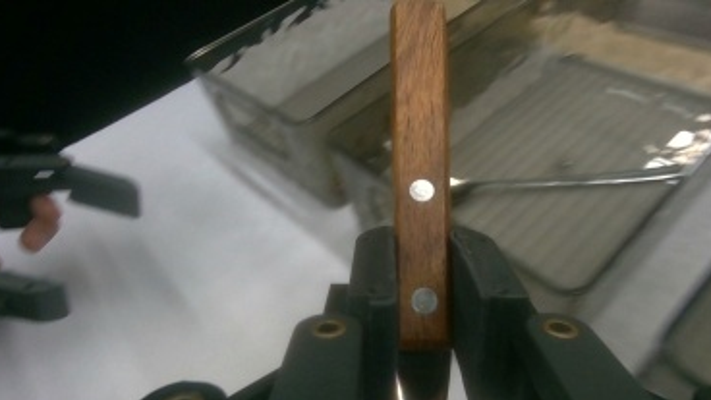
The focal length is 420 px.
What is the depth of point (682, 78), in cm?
31.5
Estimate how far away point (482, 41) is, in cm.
30.1
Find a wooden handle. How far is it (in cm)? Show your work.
Location: (410, 26)
Edges: (394, 175), (446, 174)
Size in the image = √((446 - 394)² + (175 - 174)²) = 52 px
Actual size ≈ 1.1 cm
Depth = focal length × actual size / size in the image = 420 × 1.1 / 52 = 8.9 cm
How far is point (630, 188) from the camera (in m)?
0.267
